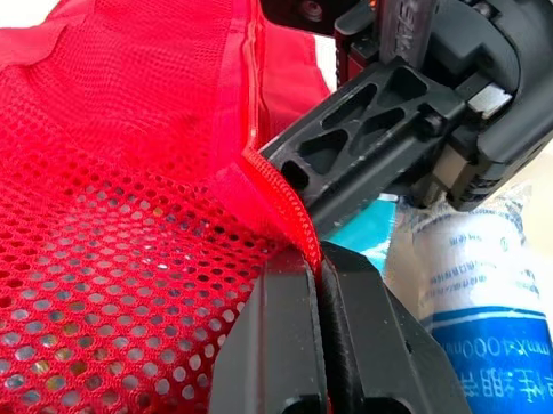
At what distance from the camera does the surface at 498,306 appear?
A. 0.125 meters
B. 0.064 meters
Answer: A.
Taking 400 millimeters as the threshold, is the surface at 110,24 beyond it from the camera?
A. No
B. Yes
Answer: A.
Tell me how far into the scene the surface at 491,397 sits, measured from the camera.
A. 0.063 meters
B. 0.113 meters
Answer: B.
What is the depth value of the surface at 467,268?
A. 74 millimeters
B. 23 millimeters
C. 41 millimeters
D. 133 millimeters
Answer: D.
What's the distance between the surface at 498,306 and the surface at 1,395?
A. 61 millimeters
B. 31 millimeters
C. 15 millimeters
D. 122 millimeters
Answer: D.
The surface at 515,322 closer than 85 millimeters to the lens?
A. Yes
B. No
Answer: B.
